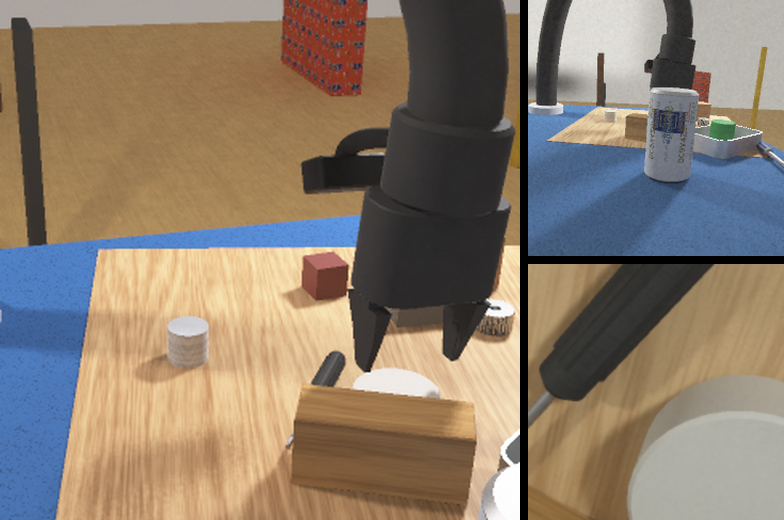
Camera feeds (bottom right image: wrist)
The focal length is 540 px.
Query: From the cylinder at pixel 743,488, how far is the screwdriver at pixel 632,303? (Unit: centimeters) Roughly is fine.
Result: Roughly 5 centimeters
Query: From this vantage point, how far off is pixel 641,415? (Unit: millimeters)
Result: Roughly 151 millimeters
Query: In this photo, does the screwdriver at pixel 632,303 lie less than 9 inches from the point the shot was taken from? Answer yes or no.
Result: Yes
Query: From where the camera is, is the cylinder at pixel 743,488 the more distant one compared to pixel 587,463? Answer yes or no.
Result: No
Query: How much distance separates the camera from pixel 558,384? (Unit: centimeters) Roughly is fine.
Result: Roughly 13 centimeters
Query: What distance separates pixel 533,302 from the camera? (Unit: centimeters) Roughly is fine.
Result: Roughly 14 centimeters
